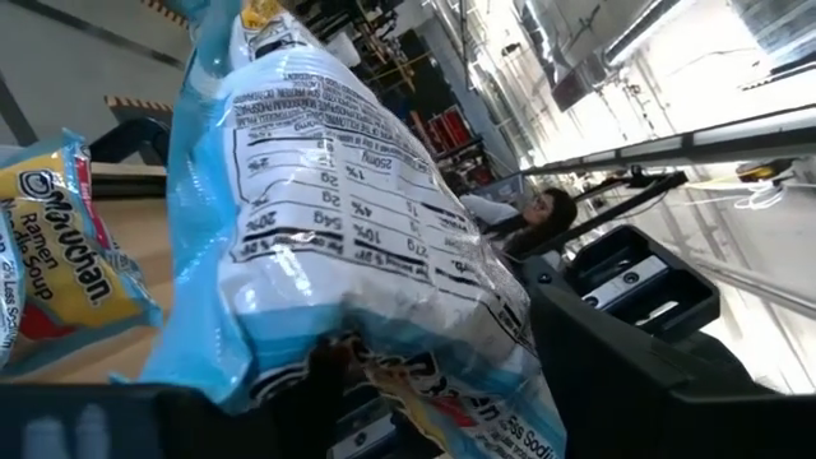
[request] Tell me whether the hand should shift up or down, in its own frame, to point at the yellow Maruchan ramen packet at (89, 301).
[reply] down
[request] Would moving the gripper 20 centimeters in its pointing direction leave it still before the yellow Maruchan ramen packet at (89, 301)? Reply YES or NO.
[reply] NO
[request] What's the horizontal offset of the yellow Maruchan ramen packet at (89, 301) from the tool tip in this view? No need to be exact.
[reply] left by 20 centimeters
